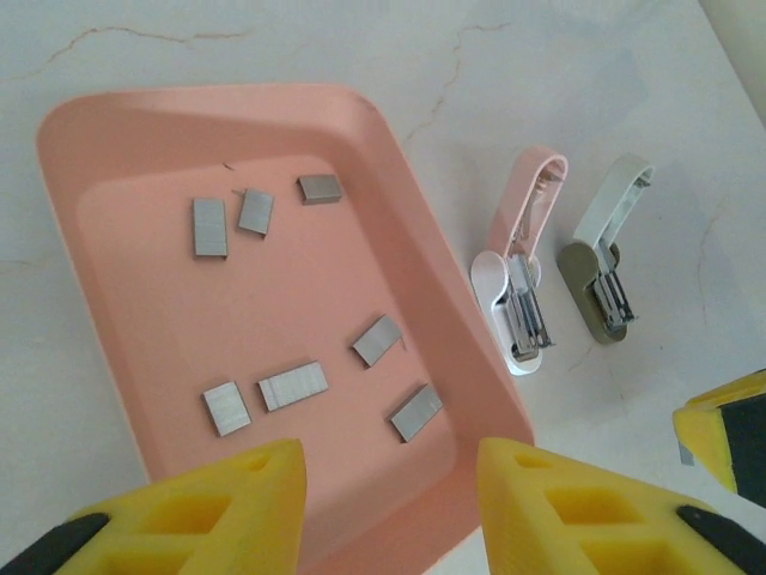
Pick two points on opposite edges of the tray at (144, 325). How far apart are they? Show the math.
Actual size ~ 13.5 cm
Edges: (117, 391), (451, 251)
Size in pixels = sqrt((451 - 117)**2 + (391 - 251)**2) = 362 px
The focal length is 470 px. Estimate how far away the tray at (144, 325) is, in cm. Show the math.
Depth = focal length * actual size / size in pixels = 470 * 13.5 / 362 = 17.5 cm
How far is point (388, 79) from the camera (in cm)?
28.2
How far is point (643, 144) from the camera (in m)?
0.407
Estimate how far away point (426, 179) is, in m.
0.268
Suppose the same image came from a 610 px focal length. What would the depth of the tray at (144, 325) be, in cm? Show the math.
Depth = focal length * actual size / size in pixels = 610 * 13.5 / 362 = 22.7 cm
